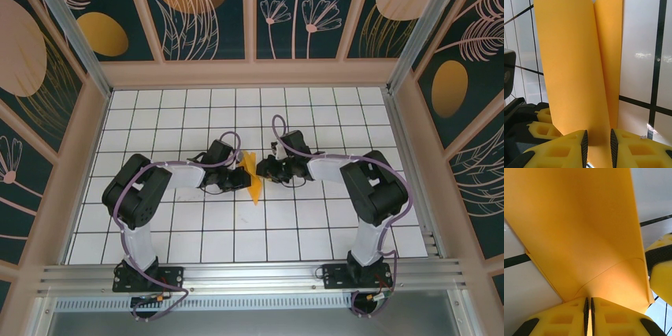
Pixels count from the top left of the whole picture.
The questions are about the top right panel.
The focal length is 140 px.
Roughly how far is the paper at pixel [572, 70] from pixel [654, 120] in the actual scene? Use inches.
2.6
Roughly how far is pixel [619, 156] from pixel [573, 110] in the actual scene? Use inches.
1.9
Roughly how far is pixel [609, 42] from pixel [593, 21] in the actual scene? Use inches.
0.7
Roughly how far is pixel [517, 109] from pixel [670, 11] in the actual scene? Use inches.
5.8
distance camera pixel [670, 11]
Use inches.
2.8
